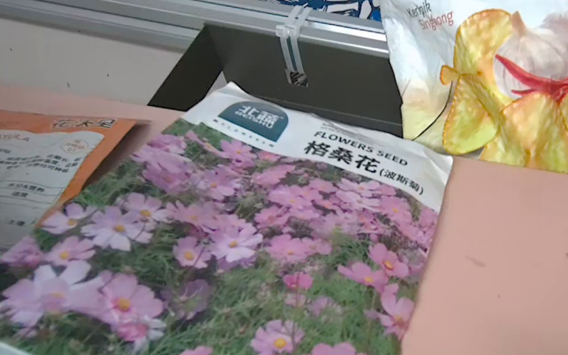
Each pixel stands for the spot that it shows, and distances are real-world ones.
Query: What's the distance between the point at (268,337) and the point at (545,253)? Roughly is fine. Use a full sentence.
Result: distance from the point at (268,337) to the point at (545,253) is roughly 11 centimetres
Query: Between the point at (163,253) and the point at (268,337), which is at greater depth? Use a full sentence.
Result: Of the point at (163,253) and the point at (268,337), the more distant from the viewpoint is the point at (163,253).
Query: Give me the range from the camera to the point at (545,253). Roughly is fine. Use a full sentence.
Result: From the lens, the point at (545,253) is about 16 centimetres away.
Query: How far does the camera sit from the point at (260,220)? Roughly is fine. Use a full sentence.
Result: The range from the camera to the point at (260,220) is 17 centimetres.
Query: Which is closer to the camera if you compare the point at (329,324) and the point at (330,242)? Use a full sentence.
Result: The point at (329,324) and the point at (330,242) differ in depth, and the closer of them is the point at (329,324).
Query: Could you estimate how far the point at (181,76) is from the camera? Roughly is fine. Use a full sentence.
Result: The distance between the lens and the point at (181,76) is 35 centimetres.
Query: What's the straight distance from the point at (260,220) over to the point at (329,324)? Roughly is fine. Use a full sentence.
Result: The segment joining the point at (260,220) and the point at (329,324) has a length of 5 centimetres.
